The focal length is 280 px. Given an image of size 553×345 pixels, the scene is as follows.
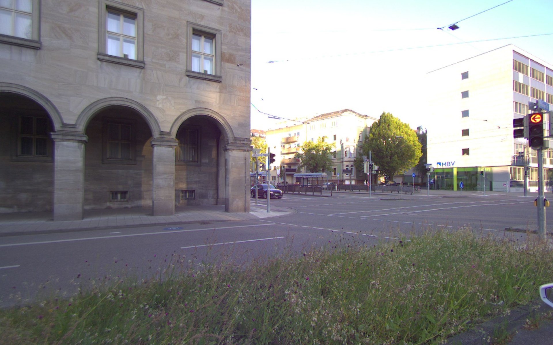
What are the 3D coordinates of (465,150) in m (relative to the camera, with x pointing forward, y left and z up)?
(54.88, -36.12, 4.52)

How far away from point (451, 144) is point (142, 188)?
179ft

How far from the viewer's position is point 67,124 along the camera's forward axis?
37.2ft

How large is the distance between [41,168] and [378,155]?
53424 mm

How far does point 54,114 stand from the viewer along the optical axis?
36.5ft

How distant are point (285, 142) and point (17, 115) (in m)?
65.2

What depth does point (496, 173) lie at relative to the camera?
46.8 m

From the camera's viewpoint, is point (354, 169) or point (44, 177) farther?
point (354, 169)

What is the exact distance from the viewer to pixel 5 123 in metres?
13.0

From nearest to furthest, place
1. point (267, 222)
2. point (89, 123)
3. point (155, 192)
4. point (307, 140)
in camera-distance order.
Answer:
1. point (267, 222)
2. point (155, 192)
3. point (89, 123)
4. point (307, 140)

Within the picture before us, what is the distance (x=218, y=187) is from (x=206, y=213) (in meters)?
4.50

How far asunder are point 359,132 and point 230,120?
5628 centimetres

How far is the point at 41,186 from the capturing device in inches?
536

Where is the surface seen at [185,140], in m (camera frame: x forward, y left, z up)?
(17.27, 5.65, 1.99)

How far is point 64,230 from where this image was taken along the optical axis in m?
9.63

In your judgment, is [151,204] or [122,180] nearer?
[151,204]

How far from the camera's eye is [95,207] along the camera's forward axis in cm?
1455

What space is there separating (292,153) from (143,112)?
63.2 metres

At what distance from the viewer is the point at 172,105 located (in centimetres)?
1342

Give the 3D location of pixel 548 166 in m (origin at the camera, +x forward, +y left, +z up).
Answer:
(55.25, -52.64, 1.49)

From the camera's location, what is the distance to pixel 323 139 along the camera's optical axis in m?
67.9

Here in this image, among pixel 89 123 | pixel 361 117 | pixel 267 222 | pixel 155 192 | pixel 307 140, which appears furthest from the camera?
pixel 361 117

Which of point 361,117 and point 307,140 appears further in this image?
point 361,117
